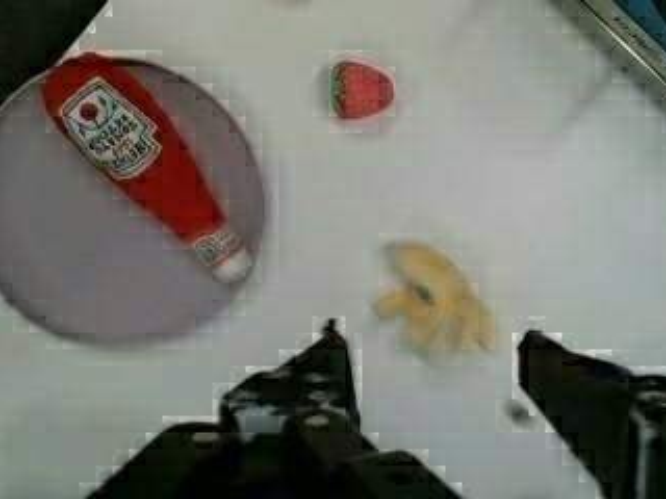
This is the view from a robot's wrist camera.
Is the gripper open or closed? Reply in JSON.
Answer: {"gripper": "open"}
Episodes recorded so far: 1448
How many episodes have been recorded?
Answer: 1448 episodes
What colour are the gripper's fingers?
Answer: Black
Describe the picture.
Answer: A gripper is over a white table with a toy strawberry, a yellow peeled-banana toy, and a red Heinz ketchup toy on a round greyish plate.
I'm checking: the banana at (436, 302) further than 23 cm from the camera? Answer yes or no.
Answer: yes
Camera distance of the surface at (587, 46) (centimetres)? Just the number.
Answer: 58.6
